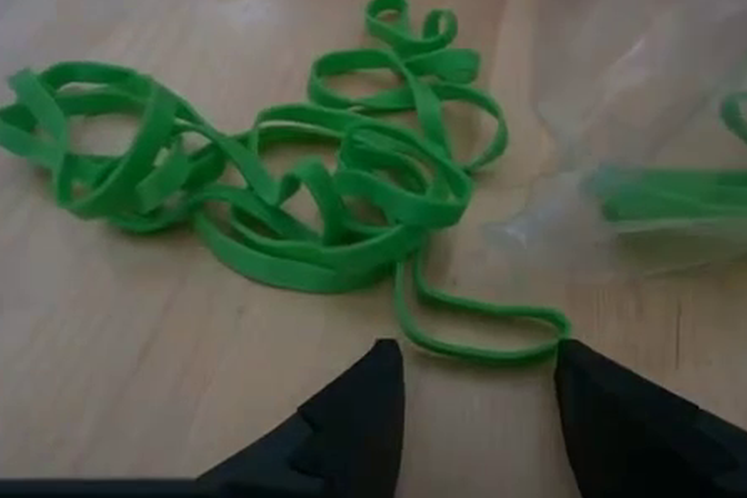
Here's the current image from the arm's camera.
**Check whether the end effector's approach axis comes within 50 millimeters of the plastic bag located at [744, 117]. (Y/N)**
N

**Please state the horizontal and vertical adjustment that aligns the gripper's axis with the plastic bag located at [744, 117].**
right 76 millimeters; up 45 millimeters

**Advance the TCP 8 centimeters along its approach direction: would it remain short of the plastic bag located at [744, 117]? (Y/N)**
N

